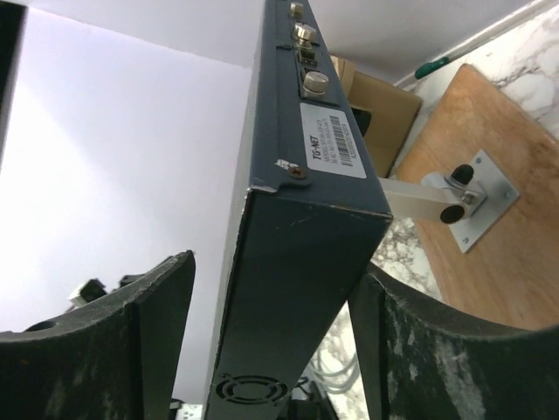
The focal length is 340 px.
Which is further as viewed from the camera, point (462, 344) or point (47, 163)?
point (47, 163)

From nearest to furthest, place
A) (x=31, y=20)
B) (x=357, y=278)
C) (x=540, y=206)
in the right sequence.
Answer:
(x=357, y=278) < (x=540, y=206) < (x=31, y=20)

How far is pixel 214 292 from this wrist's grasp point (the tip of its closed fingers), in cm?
90.6

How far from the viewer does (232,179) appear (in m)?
0.980

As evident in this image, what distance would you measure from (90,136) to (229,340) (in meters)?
0.953

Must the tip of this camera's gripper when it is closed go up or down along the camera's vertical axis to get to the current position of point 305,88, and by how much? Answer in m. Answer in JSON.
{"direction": "up", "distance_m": 0.073}

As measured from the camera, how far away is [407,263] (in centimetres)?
57.8

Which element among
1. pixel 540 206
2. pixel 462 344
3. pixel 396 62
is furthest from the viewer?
pixel 396 62

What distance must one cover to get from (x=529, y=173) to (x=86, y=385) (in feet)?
1.424

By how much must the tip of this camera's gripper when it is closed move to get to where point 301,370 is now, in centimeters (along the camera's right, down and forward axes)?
(1.5, 5.5, 1.3)

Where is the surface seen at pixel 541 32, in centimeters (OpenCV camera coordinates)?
(31.6, -21.8, 41.2)

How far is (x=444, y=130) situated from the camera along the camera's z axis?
543 mm

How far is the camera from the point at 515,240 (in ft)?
1.189

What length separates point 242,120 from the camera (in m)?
0.970

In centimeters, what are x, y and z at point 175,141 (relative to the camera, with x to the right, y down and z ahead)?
(-29.5, -19.7, 94.9)

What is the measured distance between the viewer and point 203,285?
100.1 centimetres

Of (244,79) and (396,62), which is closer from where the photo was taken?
(396,62)

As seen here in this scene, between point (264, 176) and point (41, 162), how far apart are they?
1032 mm

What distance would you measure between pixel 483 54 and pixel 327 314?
1.812 feet

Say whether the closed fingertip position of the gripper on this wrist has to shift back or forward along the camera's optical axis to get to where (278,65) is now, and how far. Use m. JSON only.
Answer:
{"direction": "forward", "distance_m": 0.020}

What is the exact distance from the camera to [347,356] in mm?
719

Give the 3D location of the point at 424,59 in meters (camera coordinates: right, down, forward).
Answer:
(0.284, -0.303, 0.676)

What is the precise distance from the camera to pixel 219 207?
98.3cm

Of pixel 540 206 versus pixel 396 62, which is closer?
pixel 540 206

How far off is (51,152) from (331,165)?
1020 millimetres

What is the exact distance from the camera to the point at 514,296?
13.69 inches
